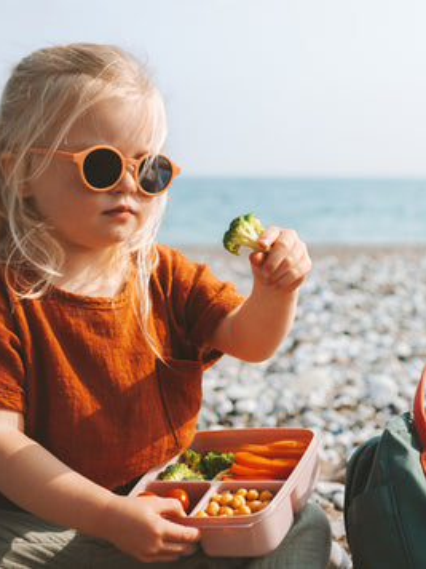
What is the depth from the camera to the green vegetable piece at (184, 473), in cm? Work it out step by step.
Edge pixels: (159, 476), (203, 476)
Physical size parallel to the image plane ~ 13.6 cm
Apparent size = 203 - 159 = 44 px
Focal length ~ 710 px
Depth = focal length * physical size / apparent size = 710 * 13.6 / 44 = 219.5 cm
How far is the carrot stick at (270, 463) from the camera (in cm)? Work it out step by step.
Edge pixels: (234, 459), (296, 466)
Physical size parallel to the image plane ~ 19.4 cm
Apparent size = sqrt((296 - 234)**2 + (466 - 459)**2) = 62 px
Depth = focal length * physical size / apparent size = 710 * 19.4 / 62 = 222.2 cm
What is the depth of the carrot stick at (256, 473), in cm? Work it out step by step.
Edge pixels: (229, 471), (289, 475)
Physical size parallel to the image plane ~ 18.7 cm
Apparent size = sqrt((289 - 229)**2 + (475 - 471)**2) = 60 px
Depth = focal length * physical size / apparent size = 710 * 18.7 / 60 = 221.3 cm
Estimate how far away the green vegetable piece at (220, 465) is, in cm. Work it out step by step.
Edge pixels: (201, 461), (234, 461)
Physical size parallel to the image plane ~ 10.6 cm
Apparent size = 234 - 201 = 33 px
Depth = focal length * physical size / apparent size = 710 * 10.6 / 33 = 228.1 cm
